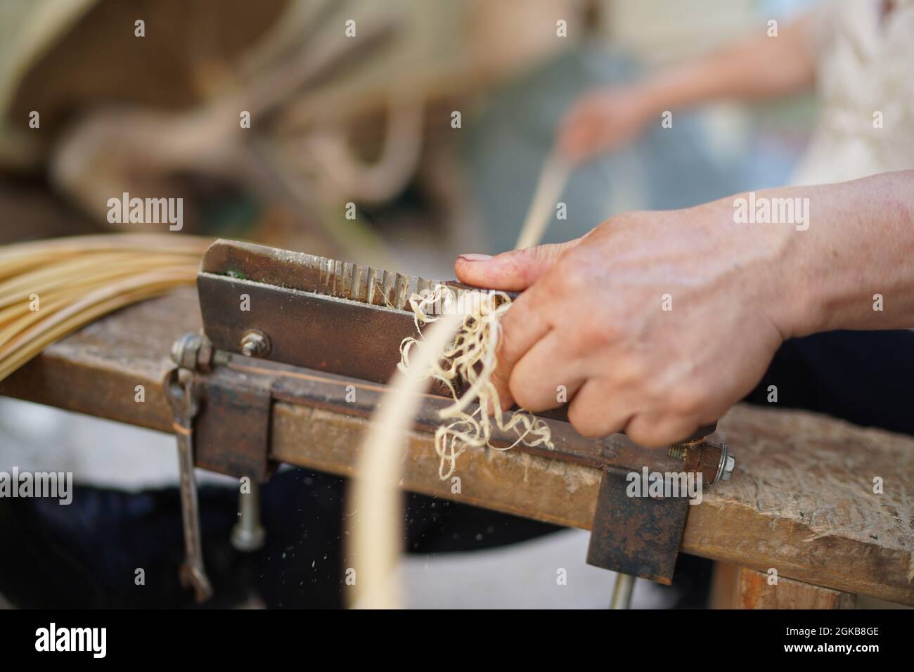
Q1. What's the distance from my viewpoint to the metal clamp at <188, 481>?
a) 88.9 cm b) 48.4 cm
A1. b) 48.4 cm

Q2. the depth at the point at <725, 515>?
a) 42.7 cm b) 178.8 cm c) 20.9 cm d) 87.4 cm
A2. a) 42.7 cm

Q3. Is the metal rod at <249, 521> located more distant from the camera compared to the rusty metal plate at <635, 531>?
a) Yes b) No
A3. a) Yes

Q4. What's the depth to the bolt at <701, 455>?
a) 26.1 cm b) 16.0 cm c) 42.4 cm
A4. c) 42.4 cm

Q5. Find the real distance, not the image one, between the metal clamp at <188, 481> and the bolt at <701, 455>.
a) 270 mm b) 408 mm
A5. a) 270 mm

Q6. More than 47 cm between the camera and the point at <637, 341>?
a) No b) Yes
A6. a) No

